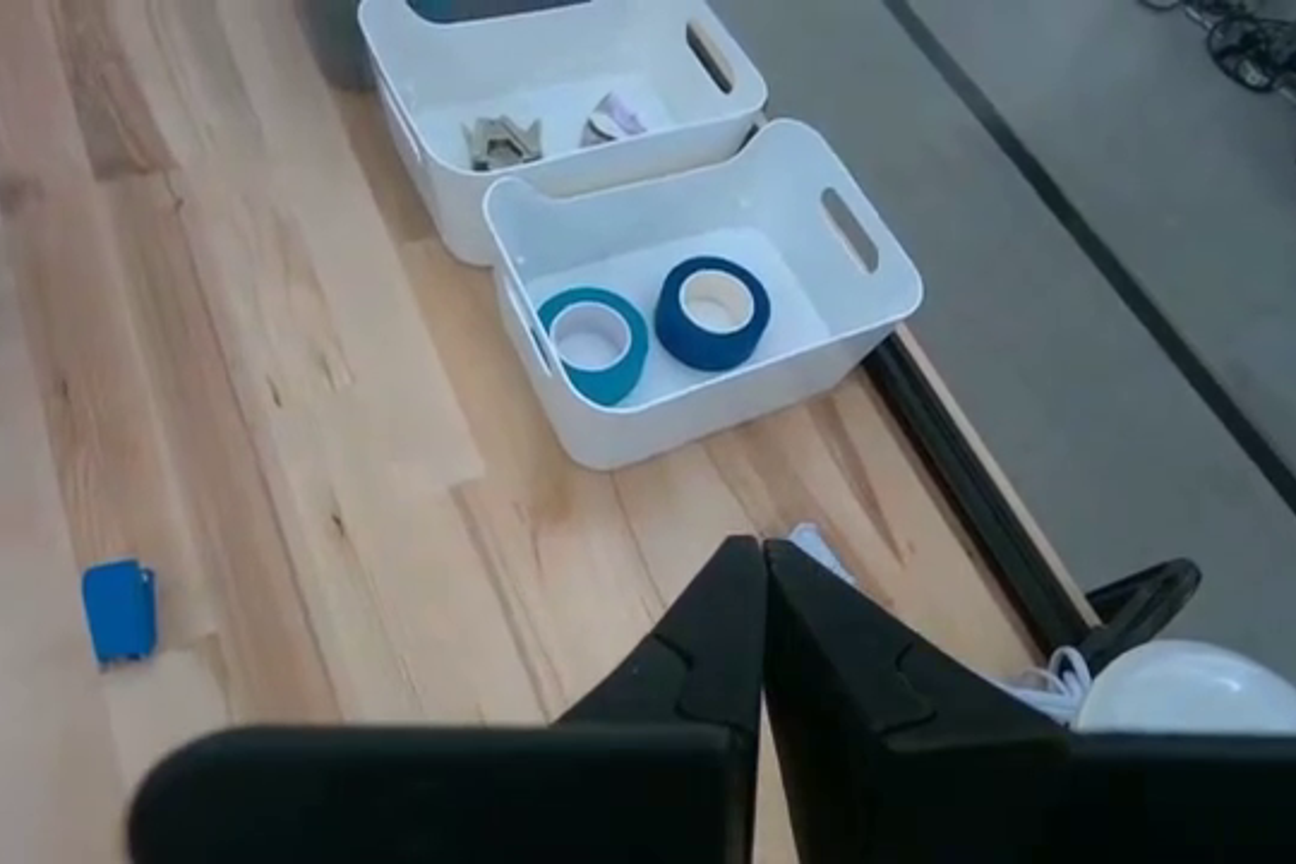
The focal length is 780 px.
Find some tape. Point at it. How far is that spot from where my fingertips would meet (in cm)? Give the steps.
Where the fingertips would meet: at (765, 567), depth ≈ 10.9 cm
Tape: at (716, 303), depth ≈ 43.7 cm
Forward = object depth - fingertip depth = 43.7 - 10.9 = 32.8 cm
Right of the fingertips ≈ 0.4 cm
Down from the fingertips ≈ -9.1 cm
Total distance = sqrt(forward^2 + right^2 + down^2) = sqrt(32.8^2 + 0.4^2 + (-9.1)^2) = 34.0 cm
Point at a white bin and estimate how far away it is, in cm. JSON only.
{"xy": [534, 63], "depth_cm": 48.7}
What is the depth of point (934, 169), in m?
1.857
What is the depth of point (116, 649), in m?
0.308
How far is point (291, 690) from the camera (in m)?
0.327
